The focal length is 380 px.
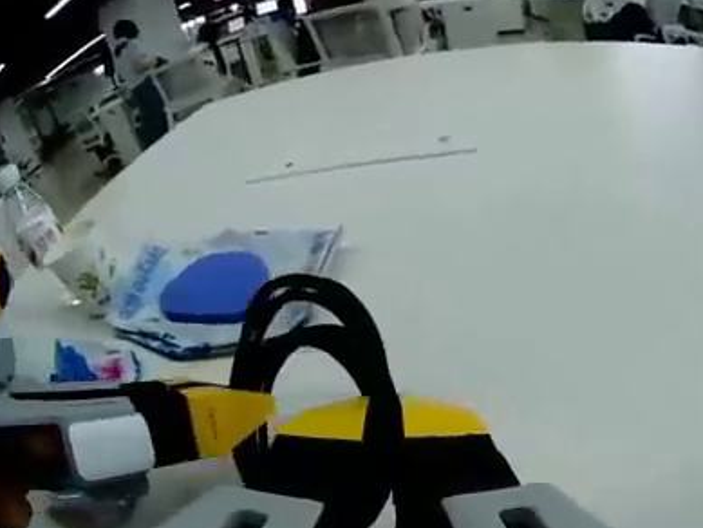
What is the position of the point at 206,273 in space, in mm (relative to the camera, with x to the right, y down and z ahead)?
(-125, 10, 314)

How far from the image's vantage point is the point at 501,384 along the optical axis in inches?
7.43

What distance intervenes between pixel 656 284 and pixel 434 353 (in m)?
0.160

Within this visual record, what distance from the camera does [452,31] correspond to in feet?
8.041

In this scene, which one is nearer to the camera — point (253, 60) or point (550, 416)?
point (550, 416)

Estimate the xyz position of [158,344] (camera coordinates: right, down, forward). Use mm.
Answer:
(-154, 66, 272)

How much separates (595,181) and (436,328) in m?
0.217

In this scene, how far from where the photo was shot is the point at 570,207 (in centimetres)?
27.9

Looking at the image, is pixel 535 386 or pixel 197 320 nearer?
pixel 535 386

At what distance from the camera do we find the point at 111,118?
3456 mm

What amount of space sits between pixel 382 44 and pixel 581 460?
1.937 metres

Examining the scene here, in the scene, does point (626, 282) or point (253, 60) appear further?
point (253, 60)

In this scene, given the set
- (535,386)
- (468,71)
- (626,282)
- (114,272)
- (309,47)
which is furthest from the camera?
(309,47)

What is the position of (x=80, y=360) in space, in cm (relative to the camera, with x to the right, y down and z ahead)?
(-21.6, 8.2, 24.1)

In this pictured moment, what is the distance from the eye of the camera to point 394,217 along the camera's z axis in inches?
13.07

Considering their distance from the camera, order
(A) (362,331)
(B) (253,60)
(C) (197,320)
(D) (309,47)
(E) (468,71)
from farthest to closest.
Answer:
1. (B) (253,60)
2. (D) (309,47)
3. (E) (468,71)
4. (C) (197,320)
5. (A) (362,331)

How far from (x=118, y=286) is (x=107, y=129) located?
4.440m

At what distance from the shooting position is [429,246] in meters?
0.290

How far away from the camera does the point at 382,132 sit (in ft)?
1.602

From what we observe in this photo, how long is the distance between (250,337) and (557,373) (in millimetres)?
161

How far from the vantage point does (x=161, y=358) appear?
269 mm

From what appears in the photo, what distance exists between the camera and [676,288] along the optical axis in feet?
0.612

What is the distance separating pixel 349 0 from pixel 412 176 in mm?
2518
